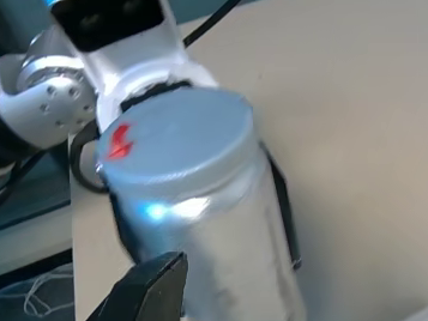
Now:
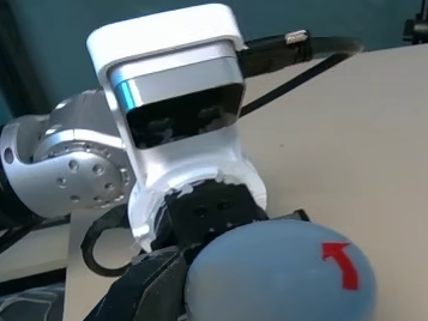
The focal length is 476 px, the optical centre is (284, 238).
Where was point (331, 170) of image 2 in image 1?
[313, 91]
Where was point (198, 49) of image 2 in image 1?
out of view
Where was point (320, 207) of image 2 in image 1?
[304, 125]
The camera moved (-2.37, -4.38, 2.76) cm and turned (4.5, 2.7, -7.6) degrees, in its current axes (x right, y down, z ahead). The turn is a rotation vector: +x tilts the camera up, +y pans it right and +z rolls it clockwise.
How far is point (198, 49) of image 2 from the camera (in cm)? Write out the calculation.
Same point in image 1: out of view, so can't triangulate
Estimated depth: about 16.6 cm
